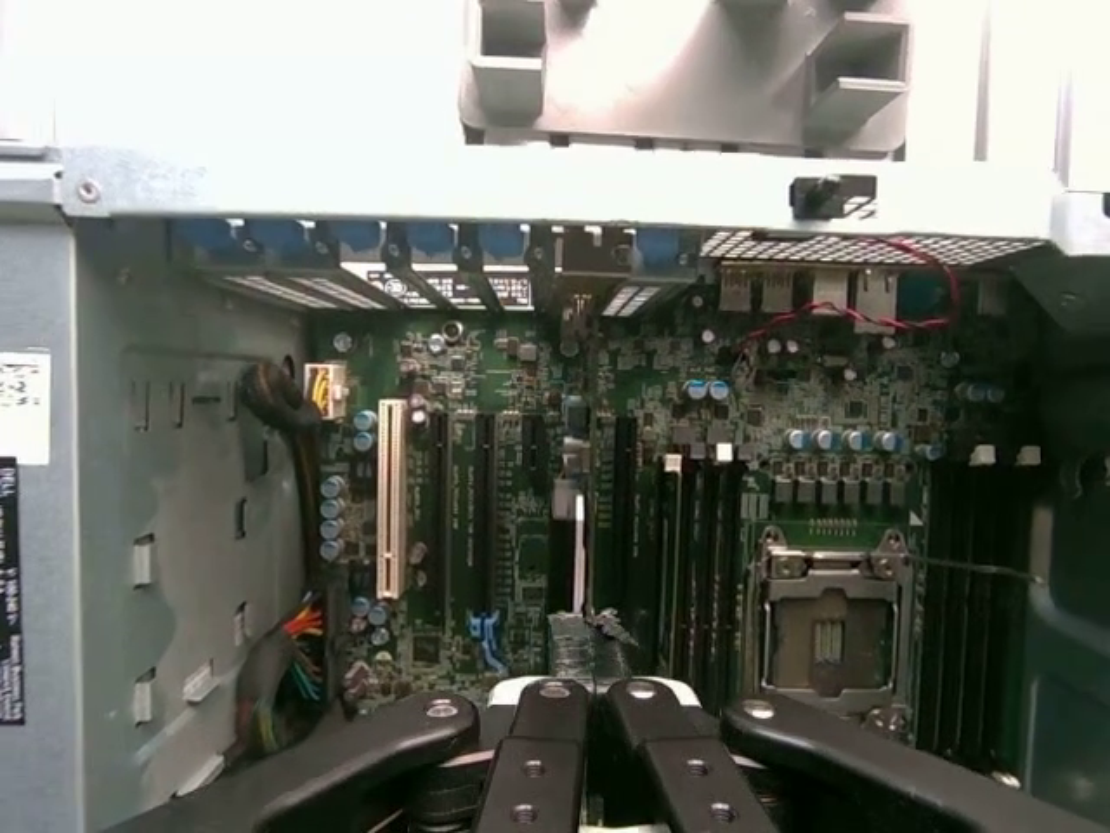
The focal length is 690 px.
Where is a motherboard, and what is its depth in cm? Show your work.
Pixel: (699, 469)
Endpoints: (324, 480), (932, 505)
Size in the image = √((932 − 324)² + (505 − 480)²) = 609 px
Physical size ≈ 27.2 cm
Depth = focal length × physical size / size in the image = 690 × 27.2 / 609 = 30.8 cm
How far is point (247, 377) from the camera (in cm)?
24.1
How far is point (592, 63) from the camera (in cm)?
31.0
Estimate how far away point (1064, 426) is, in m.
0.287
